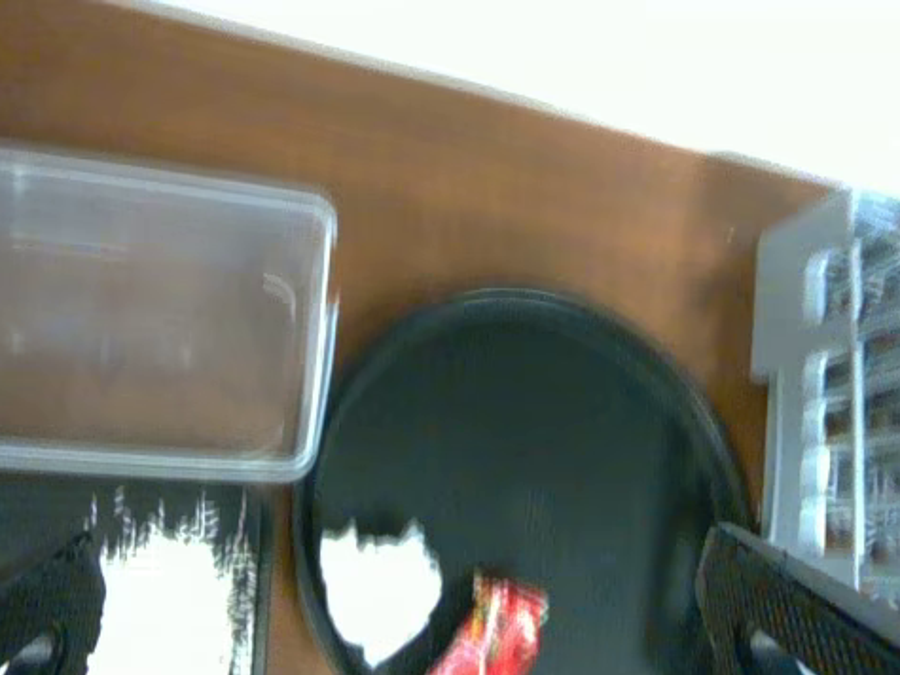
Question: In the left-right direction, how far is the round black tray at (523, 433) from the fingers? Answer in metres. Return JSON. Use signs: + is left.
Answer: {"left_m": -0.092}

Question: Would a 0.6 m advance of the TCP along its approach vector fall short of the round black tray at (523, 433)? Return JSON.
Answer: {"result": false}

